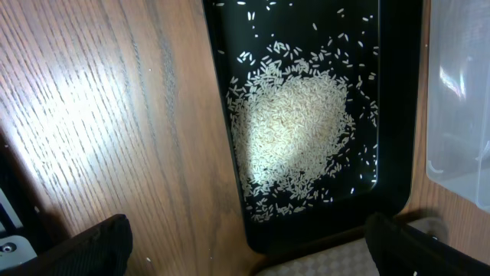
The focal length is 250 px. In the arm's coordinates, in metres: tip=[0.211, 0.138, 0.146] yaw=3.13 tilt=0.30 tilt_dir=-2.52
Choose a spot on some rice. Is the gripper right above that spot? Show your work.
Rice: pixel (295, 131)
Spot straight below the gripper: (207, 129)
Offset right in the image ≈ 0.091 m
Offset up in the image ≈ -0.006 m
Image right, in the arm's axes = (cos(yaw), sin(yaw)) = (cos(3.13), sin(3.13)) = (-1.000, 0.012)
Image up, in the arm's axes = (-sin(yaw), cos(yaw)) = (-0.012, -1.000)
Move = offset right · image right + offset up · image up = 0.091 · (-1.000, 0.012) + (-0.006) · (-0.012, -1.000) = (-0.091, 0.007) m
Target = tip + move = (0.211, 0.138) + (-0.091, 0.007) = (0.120, 0.145) m
Distance to move = √((-0.091)² + 0.007²) = 0.091 m
Lined up (within 0.02 m)? 0.091 ≥ 0.02, so no
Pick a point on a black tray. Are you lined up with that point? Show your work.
Black tray: pixel (401, 77)
Spot straight below the gripper: (207, 129)
Offset right in the image ≈ 0.193 m
Offset up in the image ≈ 0.051 m
Image right, in the arm's axes = (cos(yaw), sin(yaw)) = (cos(3.13), sin(3.13)) = (-1.000, 0.012)
Image up, in the arm's axes = (-sin(yaw), cos(yaw)) = (-0.012, -1.000)
Move = offset right · image right + offset up · image up = 0.193 · (-1.000, 0.012) + 0.051 · (-0.012, -1.000) = (-0.194, -0.049) m
Target = tip + move = (0.211, 0.138) + (-0.194, -0.049) = (0.017, 0.089) m
Distance to move = √((-0.194)² + (-0.049)²) = 0.200 m
Lined up (within 0.02 m)? 0.200 ≥ 0.02, so no
